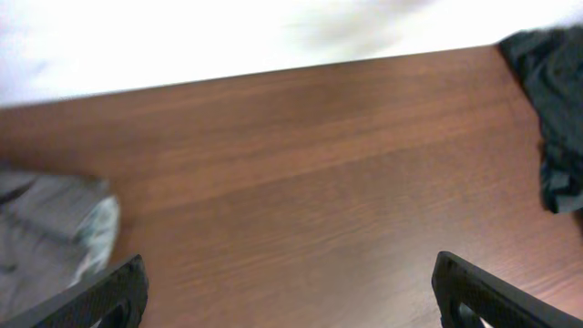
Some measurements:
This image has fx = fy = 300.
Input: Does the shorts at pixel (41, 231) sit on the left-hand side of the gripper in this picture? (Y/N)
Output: Y
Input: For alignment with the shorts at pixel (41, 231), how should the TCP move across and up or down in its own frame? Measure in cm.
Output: left: 20.3, then down: 8.1
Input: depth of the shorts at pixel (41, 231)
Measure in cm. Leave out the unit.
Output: 23.7
